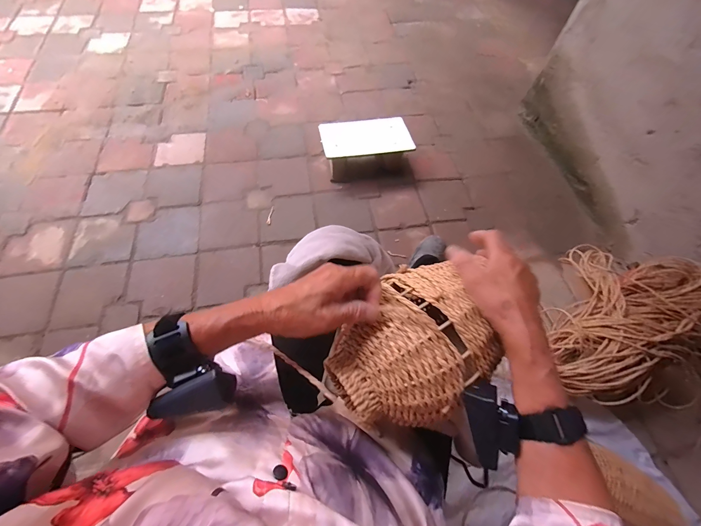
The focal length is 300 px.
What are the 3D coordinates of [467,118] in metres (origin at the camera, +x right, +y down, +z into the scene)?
(0.573, -0.703, 1.477)

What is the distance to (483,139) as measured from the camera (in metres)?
1.397

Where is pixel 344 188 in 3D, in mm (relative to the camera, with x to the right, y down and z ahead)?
(-23, -290, 1187)

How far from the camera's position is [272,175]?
3.924ft

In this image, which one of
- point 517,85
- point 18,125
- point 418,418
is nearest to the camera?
point 418,418

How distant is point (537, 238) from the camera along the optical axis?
1.140 metres

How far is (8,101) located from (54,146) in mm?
464

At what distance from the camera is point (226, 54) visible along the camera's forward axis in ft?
5.237

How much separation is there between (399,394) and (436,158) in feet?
3.935

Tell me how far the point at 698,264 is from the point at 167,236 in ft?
5.087

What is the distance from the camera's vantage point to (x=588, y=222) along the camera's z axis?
3.847 ft

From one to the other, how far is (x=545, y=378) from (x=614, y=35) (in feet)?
4.444

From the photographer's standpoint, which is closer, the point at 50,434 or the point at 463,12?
the point at 50,434

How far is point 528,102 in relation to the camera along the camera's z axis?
1.442 m

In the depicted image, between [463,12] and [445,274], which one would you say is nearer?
[445,274]

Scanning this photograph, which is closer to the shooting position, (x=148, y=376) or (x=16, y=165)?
(x=148, y=376)

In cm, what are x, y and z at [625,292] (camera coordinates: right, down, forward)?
(72.9, 7.9, 80.2)

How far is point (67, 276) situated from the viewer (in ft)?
3.153

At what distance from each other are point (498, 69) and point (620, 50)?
2.602 ft

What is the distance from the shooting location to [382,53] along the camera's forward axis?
1.699m

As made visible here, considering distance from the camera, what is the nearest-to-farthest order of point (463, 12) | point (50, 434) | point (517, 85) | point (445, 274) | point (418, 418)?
point (50, 434)
point (418, 418)
point (445, 274)
point (517, 85)
point (463, 12)

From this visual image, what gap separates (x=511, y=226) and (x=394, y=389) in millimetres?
1073

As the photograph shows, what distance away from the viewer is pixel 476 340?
12.42 inches
